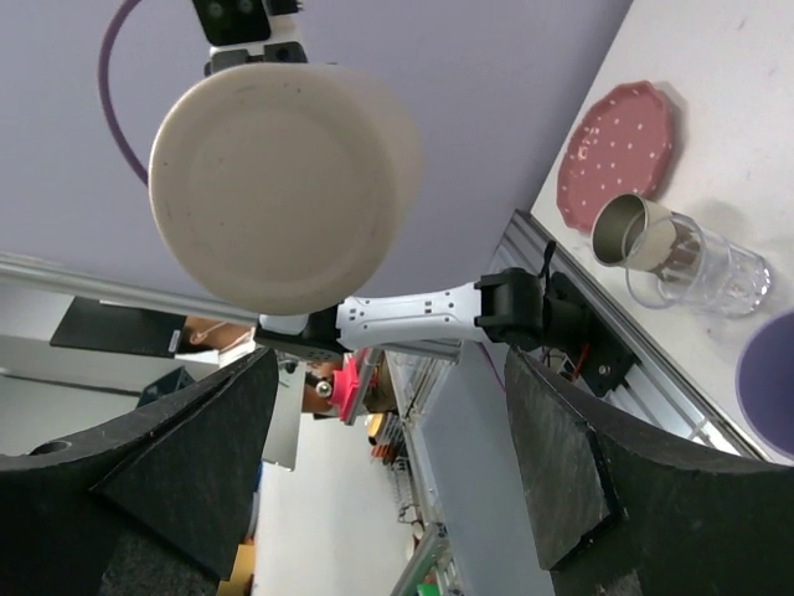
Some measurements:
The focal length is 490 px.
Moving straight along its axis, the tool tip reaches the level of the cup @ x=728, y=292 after 213 mm.
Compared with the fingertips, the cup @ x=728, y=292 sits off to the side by 305 mm to the right.
